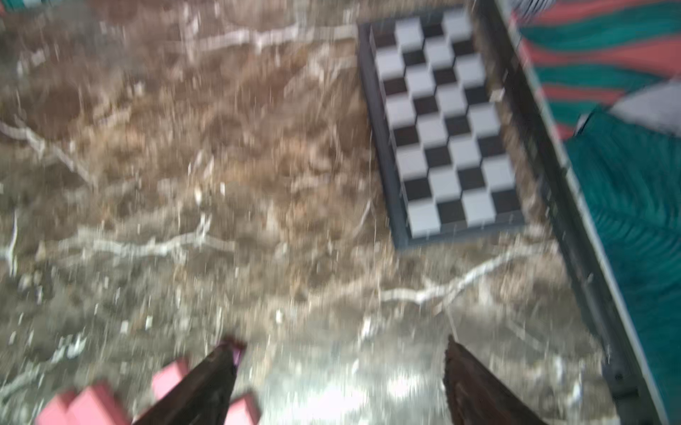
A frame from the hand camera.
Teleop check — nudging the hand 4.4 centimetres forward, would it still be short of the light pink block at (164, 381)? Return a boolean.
True

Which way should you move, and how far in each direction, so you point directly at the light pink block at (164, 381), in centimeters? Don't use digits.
Left: eighteen centimetres and down: sixteen centimetres

